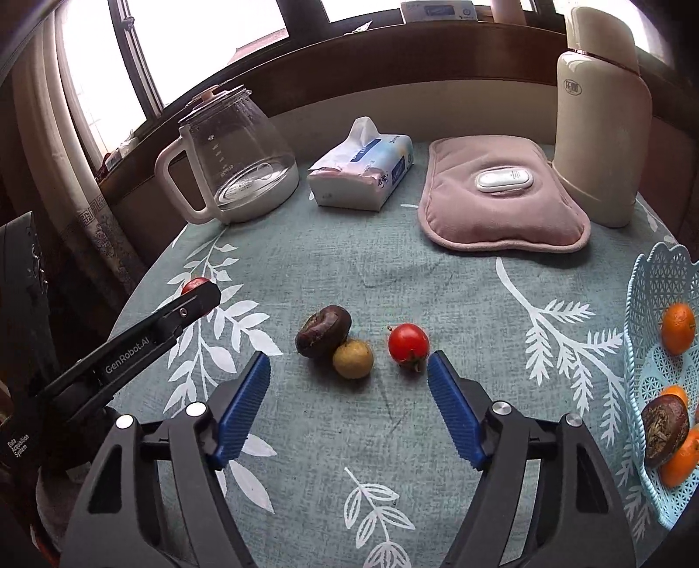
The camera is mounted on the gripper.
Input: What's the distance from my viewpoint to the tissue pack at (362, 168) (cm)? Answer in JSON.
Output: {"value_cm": 27.2}
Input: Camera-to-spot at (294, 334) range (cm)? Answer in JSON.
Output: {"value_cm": 21.2}
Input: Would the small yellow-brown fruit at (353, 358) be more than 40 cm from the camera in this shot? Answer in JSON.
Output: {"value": false}
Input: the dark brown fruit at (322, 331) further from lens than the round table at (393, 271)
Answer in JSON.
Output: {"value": false}
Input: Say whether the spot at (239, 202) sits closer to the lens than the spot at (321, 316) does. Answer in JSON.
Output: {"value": false}
